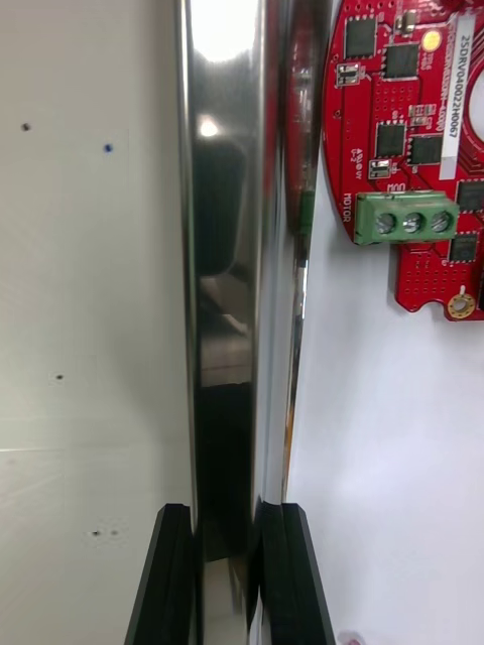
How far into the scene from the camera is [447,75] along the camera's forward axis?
0.298 feet

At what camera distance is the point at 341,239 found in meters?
0.104

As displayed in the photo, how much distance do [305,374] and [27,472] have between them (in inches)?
3.63

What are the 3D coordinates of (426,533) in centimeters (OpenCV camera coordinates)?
(6.8, 7.5, 14.0)

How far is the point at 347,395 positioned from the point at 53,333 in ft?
0.283

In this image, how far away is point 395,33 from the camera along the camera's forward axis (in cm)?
8.8

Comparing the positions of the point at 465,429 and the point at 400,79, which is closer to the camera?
the point at 400,79

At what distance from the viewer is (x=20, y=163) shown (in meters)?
0.094

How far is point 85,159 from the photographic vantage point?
9.4 centimetres

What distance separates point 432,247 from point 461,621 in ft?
0.497

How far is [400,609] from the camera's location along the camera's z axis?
0.498ft

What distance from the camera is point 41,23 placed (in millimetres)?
85

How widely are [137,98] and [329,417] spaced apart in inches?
3.97

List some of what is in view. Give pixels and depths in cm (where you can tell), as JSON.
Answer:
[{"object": "red circuit board", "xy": [403, 151], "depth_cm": 9.6}, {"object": "green terminal block", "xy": [409, 217]}]

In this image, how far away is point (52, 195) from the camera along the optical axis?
0.318ft

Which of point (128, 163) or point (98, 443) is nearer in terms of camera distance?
point (128, 163)

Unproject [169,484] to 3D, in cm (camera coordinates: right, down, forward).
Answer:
(-2.0, 5.2, 12.8)

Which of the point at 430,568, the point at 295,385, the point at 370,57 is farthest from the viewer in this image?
the point at 430,568
